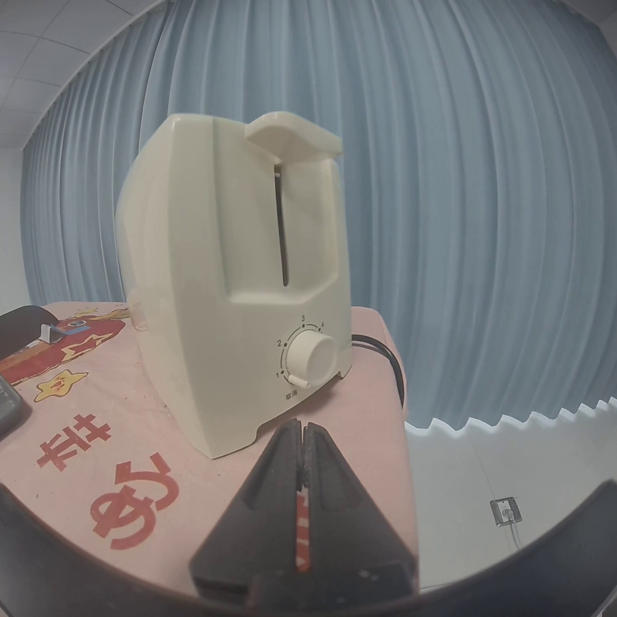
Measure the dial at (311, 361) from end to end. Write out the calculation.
True size: about 3.0 cm
Edges: (311, 329), (311, 387)
Size in the image = 387 - 329 = 58 px
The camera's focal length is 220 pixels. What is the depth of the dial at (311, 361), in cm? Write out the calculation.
Distance from the camera = focal length * true size / size in the image = 220 * 3.0 / 58 = 11.4 cm
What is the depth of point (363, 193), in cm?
69.0
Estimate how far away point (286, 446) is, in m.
0.074
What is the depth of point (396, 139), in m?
0.612
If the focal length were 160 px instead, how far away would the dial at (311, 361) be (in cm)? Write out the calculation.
Distance from the camera = focal length * true size / size in the image = 160 * 3.0 / 58 = 8.3 cm
